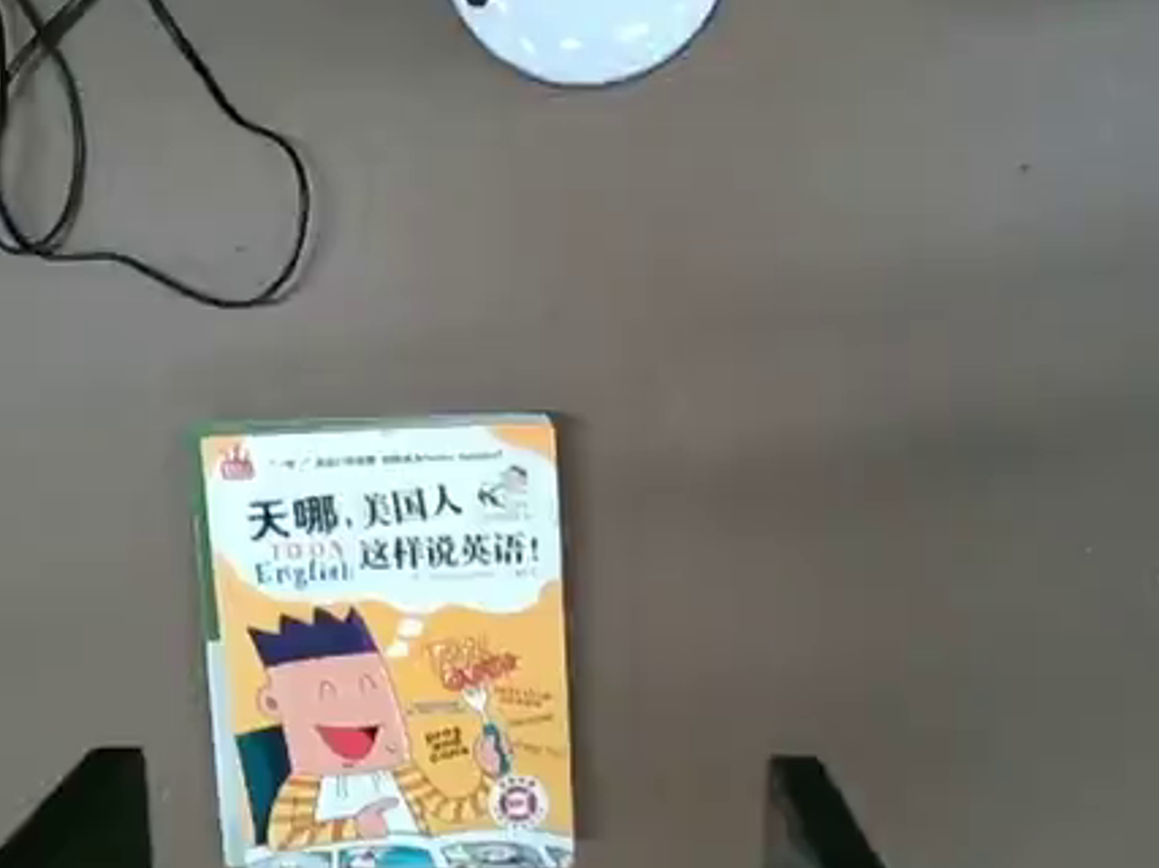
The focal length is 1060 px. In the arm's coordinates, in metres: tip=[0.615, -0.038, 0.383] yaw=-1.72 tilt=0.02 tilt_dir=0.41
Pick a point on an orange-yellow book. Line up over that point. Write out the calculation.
Orange-yellow book: pixel (378, 554)
Spot straight below the gripper: (521, 447)
Offset right in the picture ≈ -0.073 m
Offset up in the picture ≈ -0.057 m
Picture right, in the arm's axes = (cos(yaw), sin(yaw)) = (cos(-1.72), sin(-1.72)) = (-0.149, -0.989)
Picture up, in the arm's axes = (-sin(yaw), cos(yaw)) = (0.989, -0.149)
Move = offset right × picture right + offset up × picture up = -0.073 × (-0.149, -0.989) + (-0.057) × (0.989, -0.149) = (-0.045, 0.081) m
New position = tip + move = (0.615, -0.038) + (-0.045, 0.081) = (0.570, 0.043) m
Distance to move = √((-0.045)² + 0.081²) = 0.093 m
Lined up already (within 0.02 m)? 0.093 ≥ 0.02, so no
